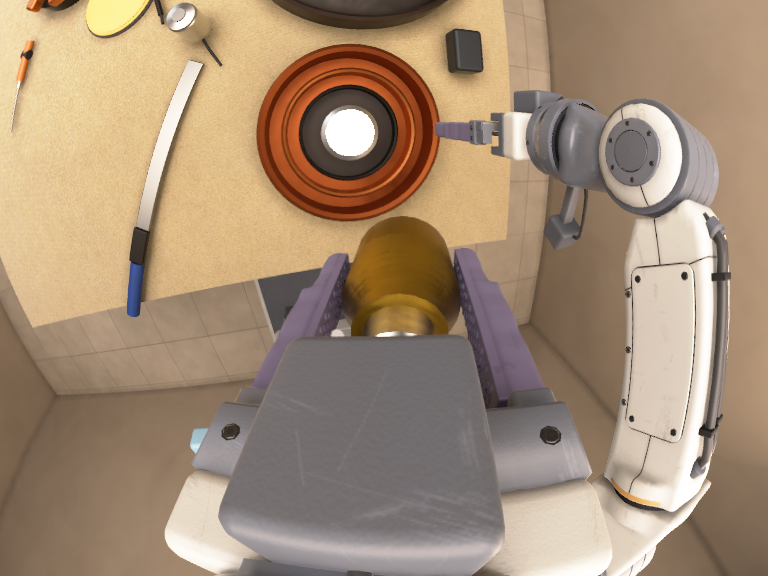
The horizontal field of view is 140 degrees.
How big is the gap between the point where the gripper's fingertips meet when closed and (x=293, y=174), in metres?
0.467

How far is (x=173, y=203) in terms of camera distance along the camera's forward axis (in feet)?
1.721

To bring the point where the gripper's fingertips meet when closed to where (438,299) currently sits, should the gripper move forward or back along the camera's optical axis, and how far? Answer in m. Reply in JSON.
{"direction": "back", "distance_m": 0.041}

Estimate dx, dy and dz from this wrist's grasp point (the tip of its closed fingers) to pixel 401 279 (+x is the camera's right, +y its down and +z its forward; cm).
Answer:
(-0.3, 0.9, -4.3)

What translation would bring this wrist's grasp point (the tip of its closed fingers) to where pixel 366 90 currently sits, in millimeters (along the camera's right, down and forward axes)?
(-40, -335, 310)

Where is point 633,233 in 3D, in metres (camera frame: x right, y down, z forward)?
(0.138, -0.030, 0.134)

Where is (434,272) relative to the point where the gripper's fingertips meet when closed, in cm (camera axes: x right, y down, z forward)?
(1.2, 0.6, -3.8)

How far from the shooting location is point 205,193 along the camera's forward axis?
53.4cm

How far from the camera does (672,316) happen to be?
0.111 meters

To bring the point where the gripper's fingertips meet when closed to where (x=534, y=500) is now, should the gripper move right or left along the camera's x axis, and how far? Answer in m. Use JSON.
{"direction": "right", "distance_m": 0.016}

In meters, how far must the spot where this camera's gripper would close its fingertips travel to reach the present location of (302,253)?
0.510

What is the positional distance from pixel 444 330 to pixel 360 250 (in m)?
0.060

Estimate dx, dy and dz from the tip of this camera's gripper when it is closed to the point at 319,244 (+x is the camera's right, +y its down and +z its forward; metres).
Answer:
(-0.143, -0.078, 0.472)

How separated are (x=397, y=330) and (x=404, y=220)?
8.1 centimetres

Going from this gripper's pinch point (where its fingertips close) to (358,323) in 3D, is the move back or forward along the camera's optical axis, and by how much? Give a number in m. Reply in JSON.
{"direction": "back", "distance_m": 0.043}

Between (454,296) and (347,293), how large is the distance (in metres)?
0.047

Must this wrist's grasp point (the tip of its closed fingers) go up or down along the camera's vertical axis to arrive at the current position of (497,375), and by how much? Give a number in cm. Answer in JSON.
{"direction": "down", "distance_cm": 3.7}

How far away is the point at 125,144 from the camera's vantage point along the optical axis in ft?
1.432

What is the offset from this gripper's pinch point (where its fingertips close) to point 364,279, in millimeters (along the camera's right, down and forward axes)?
(-18, 9, -36)

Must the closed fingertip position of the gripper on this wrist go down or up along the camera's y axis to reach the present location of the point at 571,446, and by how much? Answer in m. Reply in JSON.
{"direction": "down", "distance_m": 0.044}
